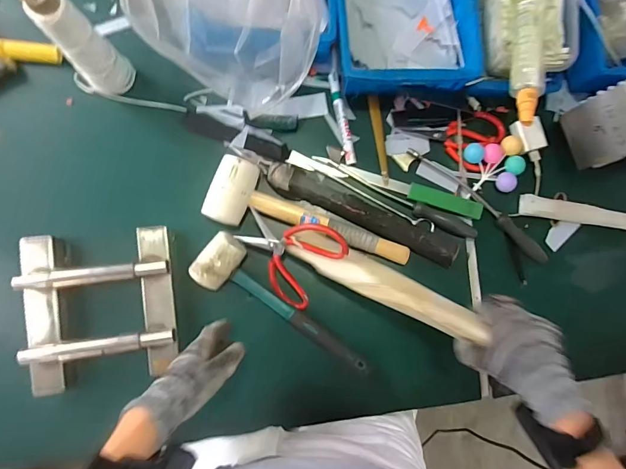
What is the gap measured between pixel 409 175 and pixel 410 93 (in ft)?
0.423

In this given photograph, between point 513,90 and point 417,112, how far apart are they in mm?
160

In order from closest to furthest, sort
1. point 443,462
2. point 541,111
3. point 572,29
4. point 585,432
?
point 585,432, point 572,29, point 541,111, point 443,462

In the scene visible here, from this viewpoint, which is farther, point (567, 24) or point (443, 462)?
point (443, 462)

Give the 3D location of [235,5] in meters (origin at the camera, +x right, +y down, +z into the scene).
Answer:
(-0.096, -0.298, 0.537)

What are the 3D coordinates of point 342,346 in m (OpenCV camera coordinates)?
(0.045, 0.160, 0.565)

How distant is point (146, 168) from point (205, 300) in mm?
228

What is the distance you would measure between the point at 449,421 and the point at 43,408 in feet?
3.593

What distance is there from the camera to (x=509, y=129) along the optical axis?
1.945 ft

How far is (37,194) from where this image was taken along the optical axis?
61.1 centimetres

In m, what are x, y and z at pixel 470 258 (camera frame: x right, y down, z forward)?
(0.249, 0.036, 0.591)

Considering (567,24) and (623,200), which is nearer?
(567,24)

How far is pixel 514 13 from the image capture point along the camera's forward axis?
0.496 m

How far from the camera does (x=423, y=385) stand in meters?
0.596

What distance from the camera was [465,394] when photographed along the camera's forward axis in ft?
1.917

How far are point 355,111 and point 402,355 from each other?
380mm

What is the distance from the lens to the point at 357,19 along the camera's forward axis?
1.866 feet

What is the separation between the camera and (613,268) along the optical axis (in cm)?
60.2

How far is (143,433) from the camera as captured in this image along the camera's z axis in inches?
14.57

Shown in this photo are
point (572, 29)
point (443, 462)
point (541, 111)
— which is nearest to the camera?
point (572, 29)

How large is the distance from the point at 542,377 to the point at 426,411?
102.2 centimetres

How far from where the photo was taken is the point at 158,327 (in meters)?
0.551

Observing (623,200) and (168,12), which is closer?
(168,12)
